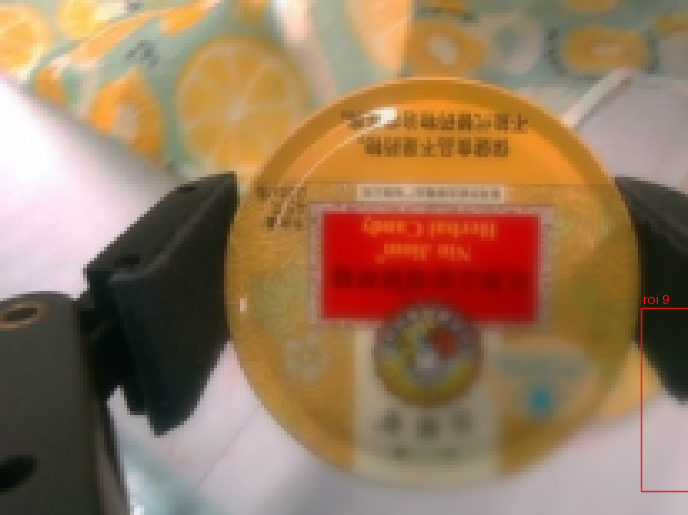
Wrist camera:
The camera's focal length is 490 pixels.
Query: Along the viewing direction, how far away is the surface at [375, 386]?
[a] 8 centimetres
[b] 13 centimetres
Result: a
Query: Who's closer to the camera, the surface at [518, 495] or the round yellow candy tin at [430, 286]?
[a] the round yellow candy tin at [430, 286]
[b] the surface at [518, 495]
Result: a
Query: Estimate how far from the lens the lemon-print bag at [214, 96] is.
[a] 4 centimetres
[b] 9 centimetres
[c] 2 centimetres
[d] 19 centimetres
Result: d
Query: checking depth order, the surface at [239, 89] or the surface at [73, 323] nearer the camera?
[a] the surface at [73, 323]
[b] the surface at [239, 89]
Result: a
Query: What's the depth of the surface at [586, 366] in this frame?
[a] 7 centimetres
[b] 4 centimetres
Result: a
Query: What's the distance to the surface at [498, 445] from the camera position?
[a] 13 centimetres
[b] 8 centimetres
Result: b
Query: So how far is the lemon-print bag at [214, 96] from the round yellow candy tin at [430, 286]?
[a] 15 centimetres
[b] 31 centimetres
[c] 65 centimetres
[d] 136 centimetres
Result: a
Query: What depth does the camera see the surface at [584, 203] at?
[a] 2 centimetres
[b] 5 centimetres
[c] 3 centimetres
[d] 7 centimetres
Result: d
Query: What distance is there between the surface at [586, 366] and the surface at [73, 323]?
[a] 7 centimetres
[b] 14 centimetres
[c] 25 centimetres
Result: a
